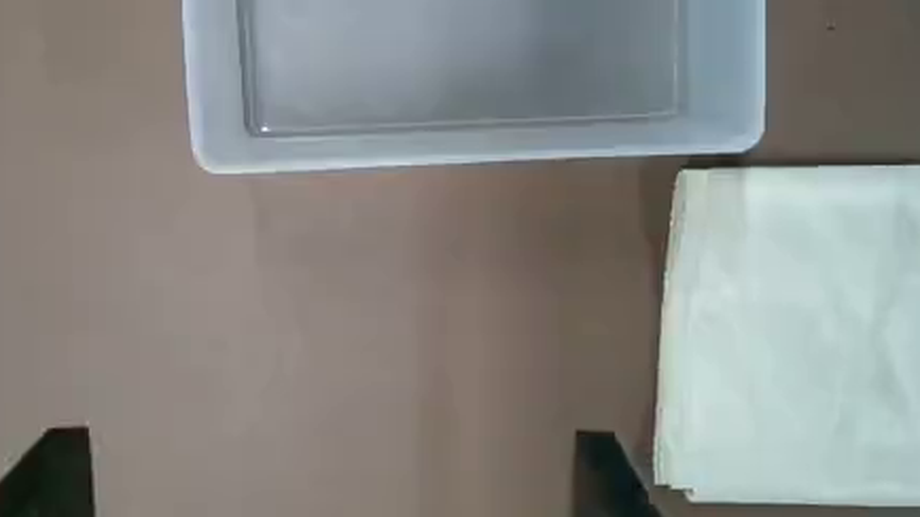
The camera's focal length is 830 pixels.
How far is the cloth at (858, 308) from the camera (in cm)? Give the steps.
Real span ≈ 23.9 cm
Opposite edges: (854, 504), (861, 169)
Apparent span = √((861 − 854)² + (504 − 169)²) = 335 px
Depth = focal length × real span / apparent span = 830 × 23.9 / 335 = 59.2 cm
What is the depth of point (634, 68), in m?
0.560
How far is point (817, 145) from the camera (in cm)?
56.3
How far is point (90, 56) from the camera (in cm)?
56.7
